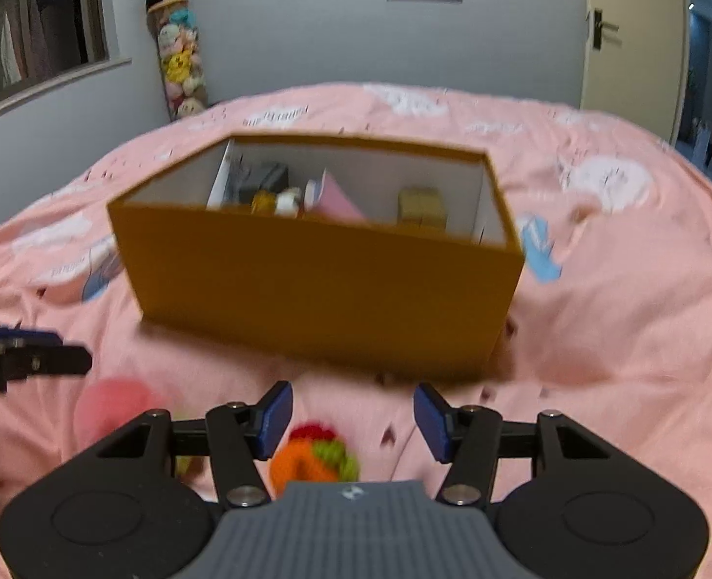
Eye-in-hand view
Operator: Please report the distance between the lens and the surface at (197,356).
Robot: Along the camera's viewing axis, the surface at (197,356) is 26.5 cm out.
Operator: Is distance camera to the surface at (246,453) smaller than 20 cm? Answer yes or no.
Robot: Yes
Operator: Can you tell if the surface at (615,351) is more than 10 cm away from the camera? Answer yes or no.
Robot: Yes
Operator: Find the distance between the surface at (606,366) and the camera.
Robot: The surface at (606,366) lies at roughly 19.3 cm from the camera.
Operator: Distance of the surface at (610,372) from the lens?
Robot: From the lens, the surface at (610,372) is about 19.1 cm away.
